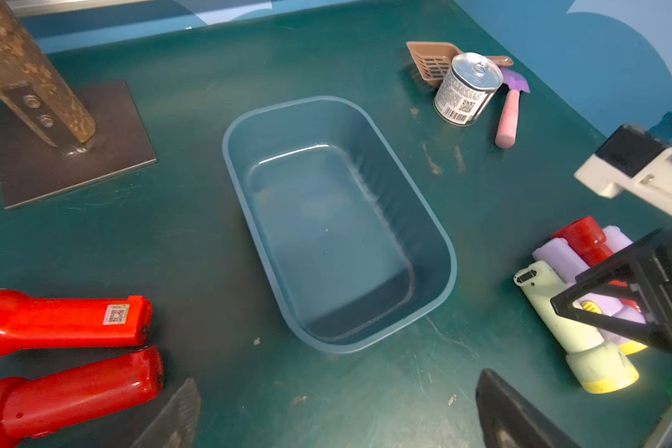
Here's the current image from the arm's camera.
To line the gripper up with the plain red flashlight at pixel [70, 384], it should move 18 centimetres to the left and 10 centimetres down.
Distance from the fingertips to the silver can at pixel [466, 91]: 40 centimetres.
To be in line with the labelled red flashlight at pixel [49, 322], the fingertips should slide 21 centimetres to the left.
